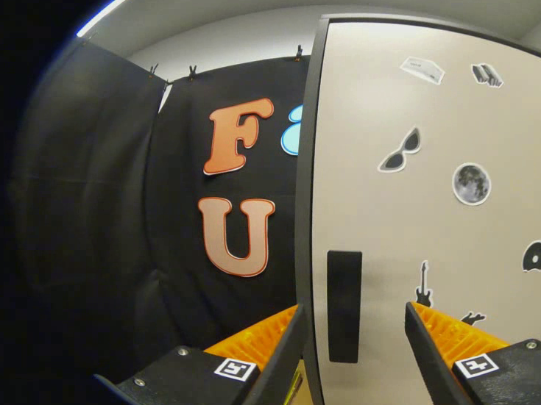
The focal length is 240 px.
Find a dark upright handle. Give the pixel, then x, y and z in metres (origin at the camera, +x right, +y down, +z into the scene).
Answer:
(344, 306), at (0.059, 0.106, 0.188)

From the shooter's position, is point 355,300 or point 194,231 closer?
point 355,300

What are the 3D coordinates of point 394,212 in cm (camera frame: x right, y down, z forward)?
(10.2, 1.0, 18.0)

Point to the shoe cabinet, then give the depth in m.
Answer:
(448, 226), 0.162 m

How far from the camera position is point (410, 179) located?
176mm

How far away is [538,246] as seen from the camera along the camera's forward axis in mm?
121

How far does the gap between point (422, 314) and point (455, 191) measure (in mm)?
128

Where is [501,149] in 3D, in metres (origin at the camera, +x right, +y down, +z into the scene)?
(0.210, -0.063, 0.144)

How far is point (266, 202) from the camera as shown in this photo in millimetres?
787

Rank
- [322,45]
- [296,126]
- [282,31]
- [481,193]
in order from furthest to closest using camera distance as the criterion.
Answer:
1. [282,31]
2. [296,126]
3. [322,45]
4. [481,193]

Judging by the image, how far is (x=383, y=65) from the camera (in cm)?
18.9

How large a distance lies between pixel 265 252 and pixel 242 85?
30.34 inches

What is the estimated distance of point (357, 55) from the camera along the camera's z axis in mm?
200

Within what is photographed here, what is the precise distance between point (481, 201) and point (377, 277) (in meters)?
0.125

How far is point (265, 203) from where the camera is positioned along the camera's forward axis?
0.787 metres

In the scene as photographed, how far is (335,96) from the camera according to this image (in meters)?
0.204

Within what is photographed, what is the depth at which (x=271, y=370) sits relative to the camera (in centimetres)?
7.6

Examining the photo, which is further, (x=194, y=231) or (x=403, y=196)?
(x=194, y=231)

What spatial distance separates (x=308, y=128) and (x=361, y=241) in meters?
0.124
